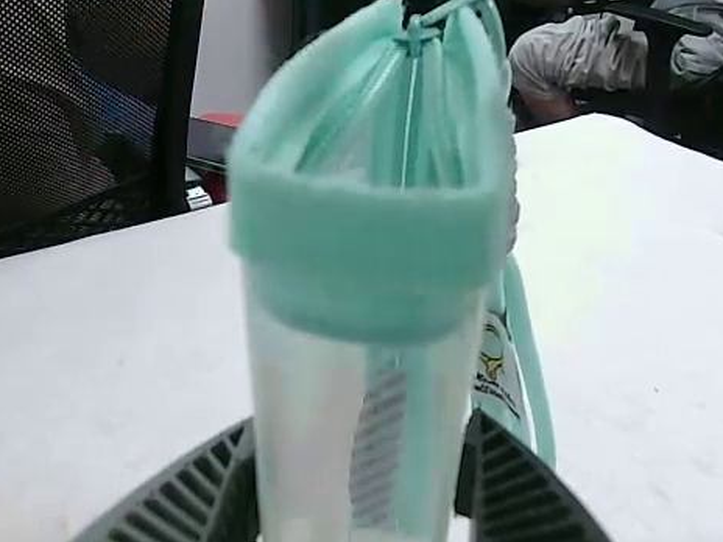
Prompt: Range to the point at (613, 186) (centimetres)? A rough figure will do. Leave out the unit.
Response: 59

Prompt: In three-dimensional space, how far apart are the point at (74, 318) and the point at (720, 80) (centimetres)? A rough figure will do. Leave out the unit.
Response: 216

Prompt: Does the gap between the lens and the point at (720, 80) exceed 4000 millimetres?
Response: no

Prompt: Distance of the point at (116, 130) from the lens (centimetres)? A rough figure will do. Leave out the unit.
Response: 65

